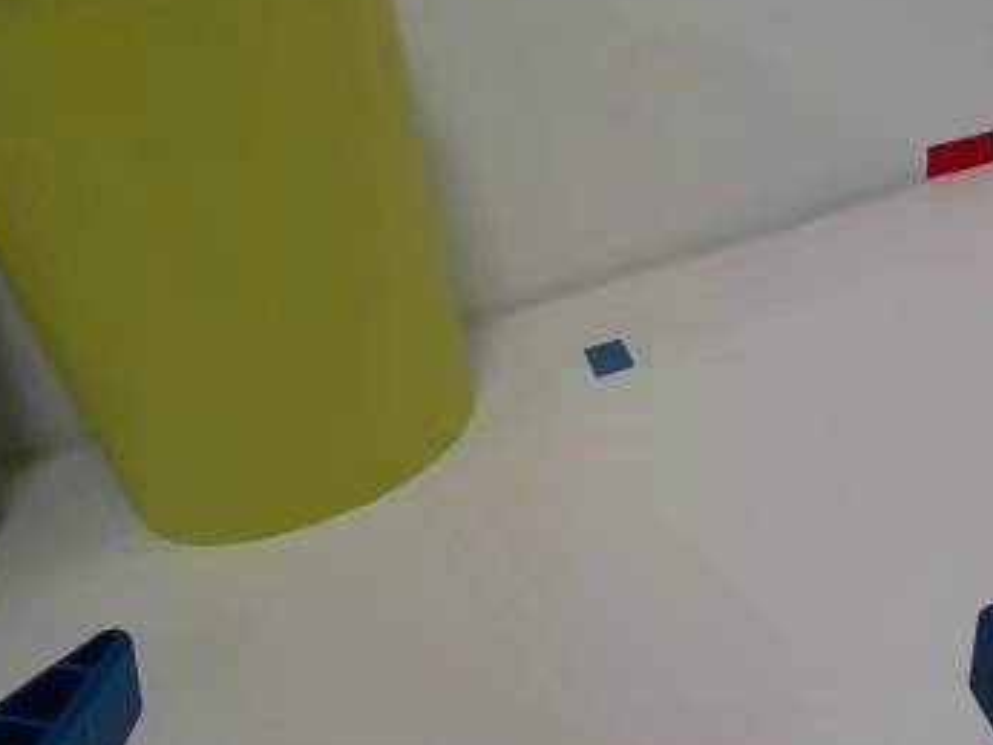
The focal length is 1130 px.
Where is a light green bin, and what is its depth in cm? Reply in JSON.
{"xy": [200, 208], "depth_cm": 39.6}
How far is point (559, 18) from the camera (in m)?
0.575
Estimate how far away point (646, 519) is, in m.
0.393
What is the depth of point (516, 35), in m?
0.573
